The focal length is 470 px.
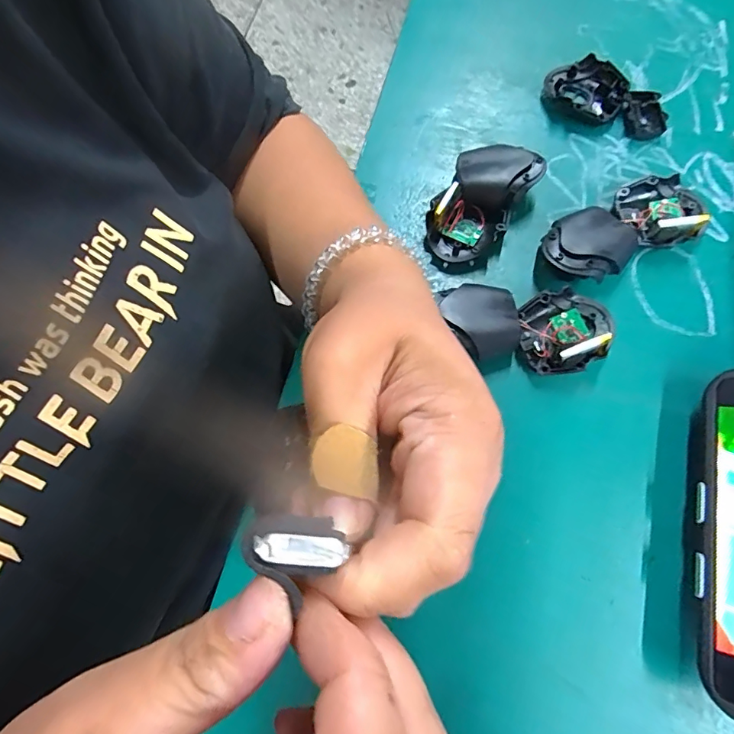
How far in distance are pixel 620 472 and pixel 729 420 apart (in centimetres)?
6.4

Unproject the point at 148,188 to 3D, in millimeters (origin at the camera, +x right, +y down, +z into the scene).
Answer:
(-87, -71, 183)

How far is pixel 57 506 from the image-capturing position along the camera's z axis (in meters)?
0.168

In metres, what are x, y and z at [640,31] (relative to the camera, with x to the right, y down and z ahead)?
(0.232, -0.285, 0.399)

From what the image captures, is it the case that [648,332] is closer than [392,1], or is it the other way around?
[648,332]

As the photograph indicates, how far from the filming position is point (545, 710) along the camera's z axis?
248mm

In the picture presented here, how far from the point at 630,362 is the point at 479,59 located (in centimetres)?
28.5

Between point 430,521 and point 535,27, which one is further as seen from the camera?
point 535,27

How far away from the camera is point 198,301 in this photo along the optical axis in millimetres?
192

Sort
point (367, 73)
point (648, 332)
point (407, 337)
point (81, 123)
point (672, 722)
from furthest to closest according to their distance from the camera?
1. point (367, 73)
2. point (648, 332)
3. point (672, 722)
4. point (81, 123)
5. point (407, 337)

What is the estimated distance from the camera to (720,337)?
312 mm

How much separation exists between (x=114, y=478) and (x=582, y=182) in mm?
358

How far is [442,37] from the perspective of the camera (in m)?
0.408

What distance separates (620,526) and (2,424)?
302 mm

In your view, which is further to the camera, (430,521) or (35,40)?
(35,40)

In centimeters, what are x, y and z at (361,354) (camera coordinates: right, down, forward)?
(-0.2, -0.4, 14.0)

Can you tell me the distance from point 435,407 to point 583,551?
202mm

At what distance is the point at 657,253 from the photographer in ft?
1.082

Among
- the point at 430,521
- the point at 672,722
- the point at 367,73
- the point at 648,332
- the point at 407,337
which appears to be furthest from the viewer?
the point at 367,73

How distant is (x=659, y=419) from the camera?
0.296 m

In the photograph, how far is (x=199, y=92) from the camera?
0.210 meters

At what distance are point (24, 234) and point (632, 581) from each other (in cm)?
33.0

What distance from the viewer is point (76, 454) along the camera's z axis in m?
0.172
